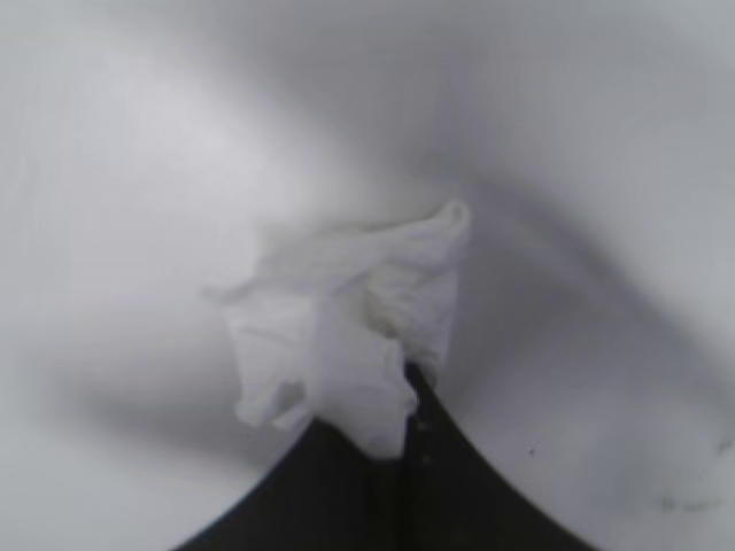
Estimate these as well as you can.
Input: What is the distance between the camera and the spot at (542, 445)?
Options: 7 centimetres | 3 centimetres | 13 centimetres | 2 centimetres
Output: 13 centimetres
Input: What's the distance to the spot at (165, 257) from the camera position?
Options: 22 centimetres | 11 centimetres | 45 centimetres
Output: 11 centimetres
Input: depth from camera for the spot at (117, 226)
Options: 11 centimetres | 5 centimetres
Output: 11 centimetres
